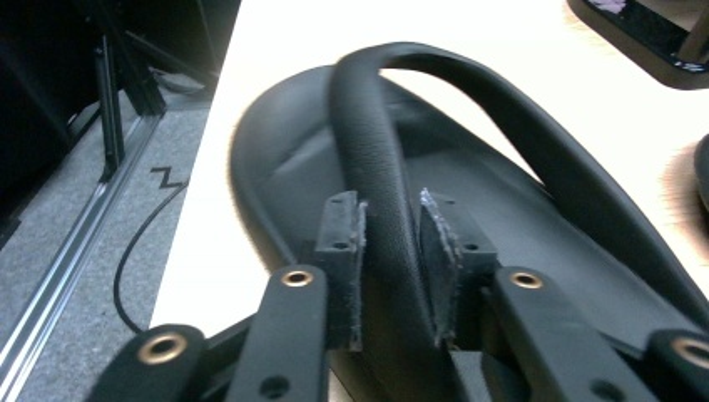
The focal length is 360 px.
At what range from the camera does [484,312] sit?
76 millimetres

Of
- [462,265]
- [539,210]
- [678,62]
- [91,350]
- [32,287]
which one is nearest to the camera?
[462,265]

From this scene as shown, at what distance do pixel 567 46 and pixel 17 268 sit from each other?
121.9 centimetres

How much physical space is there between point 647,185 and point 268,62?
25.7 cm

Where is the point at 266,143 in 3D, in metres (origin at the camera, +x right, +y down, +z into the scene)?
(-0.047, -0.031, 0.194)

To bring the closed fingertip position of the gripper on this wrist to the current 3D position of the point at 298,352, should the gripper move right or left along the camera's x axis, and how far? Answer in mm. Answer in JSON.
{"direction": "left", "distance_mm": 18}

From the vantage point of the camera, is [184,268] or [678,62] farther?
[678,62]

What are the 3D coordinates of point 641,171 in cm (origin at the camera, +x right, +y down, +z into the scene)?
(14.7, -1.5, 18.4)

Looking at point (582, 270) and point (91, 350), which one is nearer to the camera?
point (582, 270)

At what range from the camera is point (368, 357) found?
92mm

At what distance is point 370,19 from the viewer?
1.062 ft

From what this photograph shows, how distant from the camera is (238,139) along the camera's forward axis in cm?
19.8

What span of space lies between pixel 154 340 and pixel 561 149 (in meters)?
0.180

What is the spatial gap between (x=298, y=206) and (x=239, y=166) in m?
0.042

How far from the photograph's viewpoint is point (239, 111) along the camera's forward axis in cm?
24.0

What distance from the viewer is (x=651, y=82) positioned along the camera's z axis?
0.235 meters

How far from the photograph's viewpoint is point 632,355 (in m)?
0.061

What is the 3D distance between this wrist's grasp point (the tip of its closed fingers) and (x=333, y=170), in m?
0.077

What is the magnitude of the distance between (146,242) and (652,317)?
40.64 inches

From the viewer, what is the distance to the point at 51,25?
1.000 metres

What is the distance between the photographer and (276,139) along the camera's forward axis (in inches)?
7.68

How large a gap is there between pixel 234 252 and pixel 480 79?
14.9 cm

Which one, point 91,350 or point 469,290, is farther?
point 91,350

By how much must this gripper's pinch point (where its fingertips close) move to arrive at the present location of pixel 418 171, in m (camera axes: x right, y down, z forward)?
(0.024, -0.018, 0.081)

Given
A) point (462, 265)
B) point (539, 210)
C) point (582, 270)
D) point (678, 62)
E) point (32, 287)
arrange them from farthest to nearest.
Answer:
point (32, 287) > point (678, 62) > point (539, 210) > point (582, 270) > point (462, 265)

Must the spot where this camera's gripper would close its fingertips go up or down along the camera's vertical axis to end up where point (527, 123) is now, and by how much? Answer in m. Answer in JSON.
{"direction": "up", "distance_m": 0.041}

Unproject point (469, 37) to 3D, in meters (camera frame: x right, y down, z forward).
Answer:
(0.092, -0.132, 0.291)
